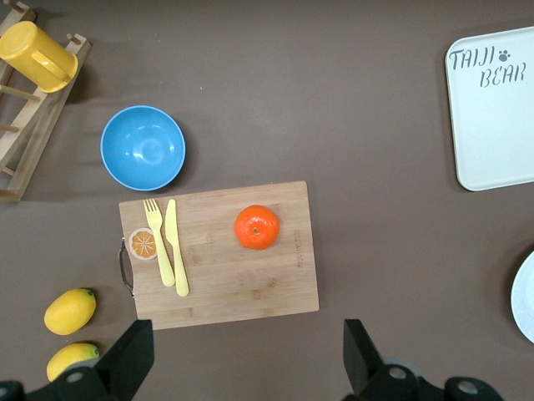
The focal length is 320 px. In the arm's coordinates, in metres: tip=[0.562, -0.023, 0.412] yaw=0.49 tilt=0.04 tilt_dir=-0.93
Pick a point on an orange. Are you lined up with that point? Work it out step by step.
Orange: pixel (256, 225)
Going straight down, the gripper lands at: (261, 214)
Error right in the picture: about -0.009 m
Error up in the picture: about -0.018 m
Picture right, in the arm's axes = (cos(yaw), sin(yaw)) = (cos(0.49), sin(0.49)) = (0.882, 0.471)
Picture up, in the arm's axes = (-sin(yaw), cos(yaw)) = (-0.471, 0.882)
Move = error right * picture right + error up * picture up = -0.009 * (0.882, 0.471) + (-0.018) * (-0.471, 0.882) = (0.001, -0.020) m
New position = tip + move = (0.562, -0.023) + (0.001, -0.020) = (0.563, -0.043) m
Length of the move = sqrt(0.001^2 + (-0.020)^2) = 0.02002 m
Lined up (within 0.02 m)? 0.02002 >= 0.02, so no
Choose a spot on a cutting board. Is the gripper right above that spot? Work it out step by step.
Cutting board: pixel (238, 283)
Going straight down, the gripper lands at: (261, 214)
Error right in the picture: about -0.048 m
Error up in the picture: about -0.132 m
Picture right, in the arm's axes = (cos(yaw), sin(yaw)) = (cos(0.49), sin(0.49)) = (0.882, 0.471)
Picture up, in the arm's axes = (-sin(yaw), cos(yaw)) = (-0.471, 0.882)
Move = error right * picture right + error up * picture up = -0.048 * (0.882, 0.471) + (-0.132) * (-0.471, 0.882) = (0.020, -0.139) m
New position = tip + move = (0.562, -0.023) + (0.020, -0.139) = (0.582, -0.162) m
Length of the move = sqrt(0.020^2 + (-0.139)^2) = 0.140 m
Lined up (within 0.02 m)? 0.140 >= 0.02, so no
